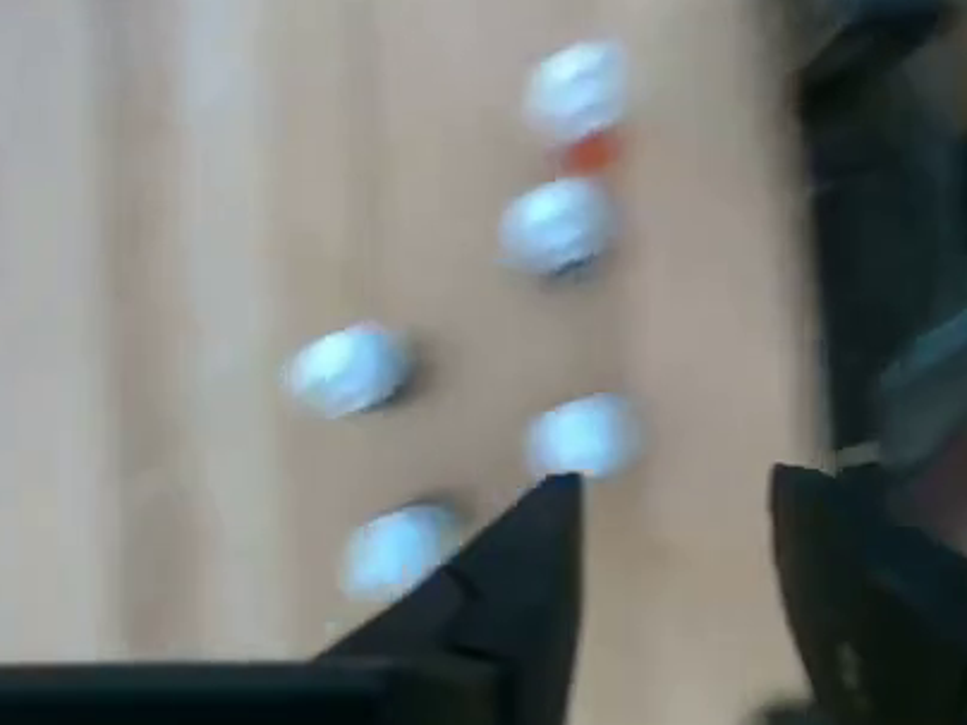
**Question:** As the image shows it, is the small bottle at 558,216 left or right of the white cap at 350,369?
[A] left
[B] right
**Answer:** [B]

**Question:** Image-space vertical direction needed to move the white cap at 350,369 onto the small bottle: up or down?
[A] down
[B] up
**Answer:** [B]

